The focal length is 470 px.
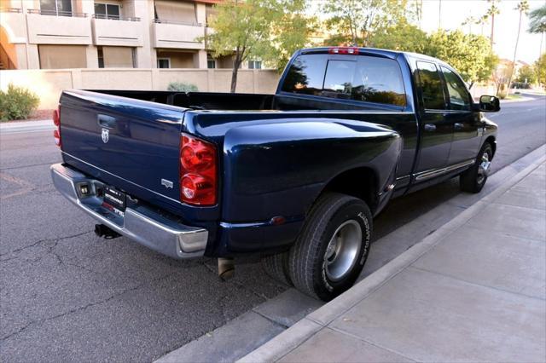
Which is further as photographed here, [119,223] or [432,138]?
[432,138]

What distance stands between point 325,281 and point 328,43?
27996mm

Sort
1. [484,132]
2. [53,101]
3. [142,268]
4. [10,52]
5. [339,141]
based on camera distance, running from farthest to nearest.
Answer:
[10,52], [53,101], [484,132], [142,268], [339,141]

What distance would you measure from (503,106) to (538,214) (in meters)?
33.2

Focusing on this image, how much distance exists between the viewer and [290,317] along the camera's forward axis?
359 centimetres

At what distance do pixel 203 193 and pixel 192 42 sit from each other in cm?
3263

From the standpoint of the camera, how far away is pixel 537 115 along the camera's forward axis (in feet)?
85.0

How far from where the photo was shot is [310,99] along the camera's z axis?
553 centimetres

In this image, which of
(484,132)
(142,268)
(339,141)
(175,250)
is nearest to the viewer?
(175,250)

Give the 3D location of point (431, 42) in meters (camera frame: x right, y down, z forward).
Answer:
(12.75, -11.24, 37.84)

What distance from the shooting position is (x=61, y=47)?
27906 millimetres

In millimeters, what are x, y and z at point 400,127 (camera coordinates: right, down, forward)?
(1228, -522, 4523)

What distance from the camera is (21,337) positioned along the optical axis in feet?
10.4

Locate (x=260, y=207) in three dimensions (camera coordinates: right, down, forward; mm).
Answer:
(-79, 166, 2996)

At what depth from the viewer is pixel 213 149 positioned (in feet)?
9.11

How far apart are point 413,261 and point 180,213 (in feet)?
7.80

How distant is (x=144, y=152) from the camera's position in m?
3.12

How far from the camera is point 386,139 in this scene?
4008 millimetres

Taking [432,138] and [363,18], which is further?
[363,18]

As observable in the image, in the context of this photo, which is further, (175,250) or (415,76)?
(415,76)

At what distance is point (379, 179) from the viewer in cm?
409

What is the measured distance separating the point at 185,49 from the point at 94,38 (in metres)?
7.07

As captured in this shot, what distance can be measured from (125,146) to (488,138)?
5717 millimetres
